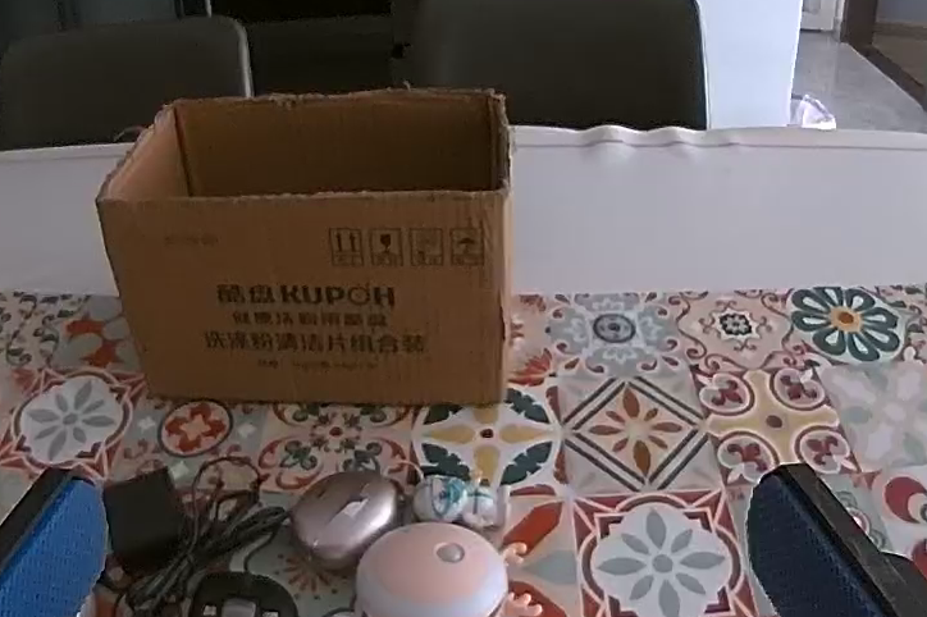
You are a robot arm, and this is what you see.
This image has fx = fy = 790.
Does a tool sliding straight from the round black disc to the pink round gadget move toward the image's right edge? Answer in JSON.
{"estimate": "yes"}
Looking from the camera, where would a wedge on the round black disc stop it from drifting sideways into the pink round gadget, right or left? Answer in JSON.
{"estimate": "right"}
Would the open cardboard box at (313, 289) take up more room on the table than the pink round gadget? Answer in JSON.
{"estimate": "yes"}
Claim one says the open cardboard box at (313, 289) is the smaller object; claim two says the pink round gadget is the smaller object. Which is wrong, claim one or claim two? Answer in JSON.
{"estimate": "claim one"}
